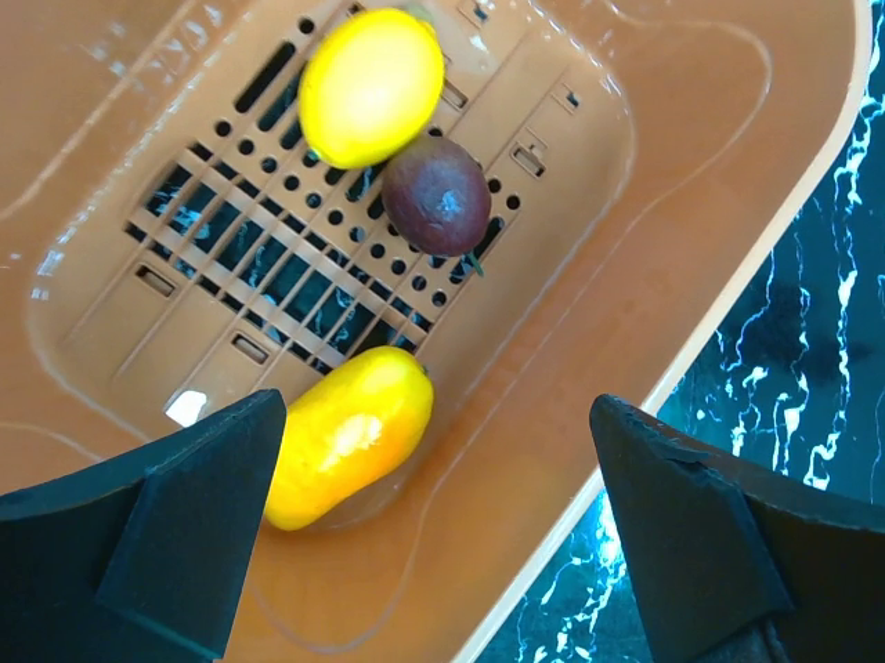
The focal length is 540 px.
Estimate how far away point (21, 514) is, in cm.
6.0
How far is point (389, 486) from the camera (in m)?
0.333
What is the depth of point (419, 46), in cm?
26.2
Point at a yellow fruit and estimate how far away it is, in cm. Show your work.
Location: (374, 76)
Edge pixels: (311, 60), (429, 118)
Apparent span = √((429 − 311)² + (118 − 60)²) = 131 px
Actual span ≈ 6.4 cm
Distance = focal length × actual span ÷ apparent span = 540 × 6.4 ÷ 131 = 26.4 cm
